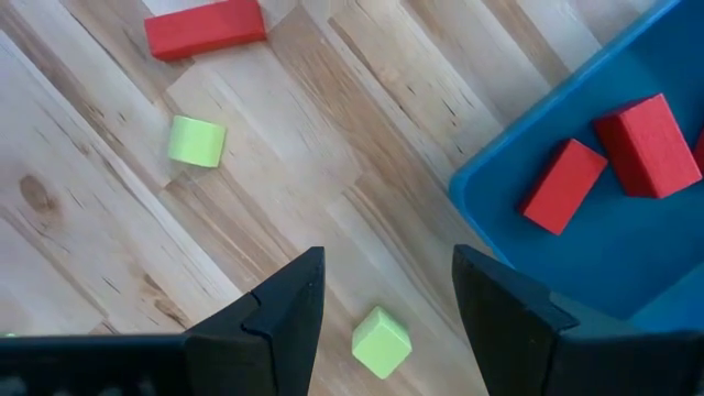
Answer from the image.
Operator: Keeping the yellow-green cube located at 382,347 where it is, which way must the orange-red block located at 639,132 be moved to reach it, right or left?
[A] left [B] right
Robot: [A]
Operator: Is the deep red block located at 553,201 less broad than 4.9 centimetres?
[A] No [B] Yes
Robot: [B]
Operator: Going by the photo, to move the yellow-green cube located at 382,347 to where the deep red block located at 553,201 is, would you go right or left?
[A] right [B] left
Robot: [A]
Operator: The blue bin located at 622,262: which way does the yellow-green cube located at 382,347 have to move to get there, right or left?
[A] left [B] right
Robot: [B]
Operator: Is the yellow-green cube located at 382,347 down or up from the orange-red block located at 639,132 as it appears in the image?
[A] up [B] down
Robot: [B]
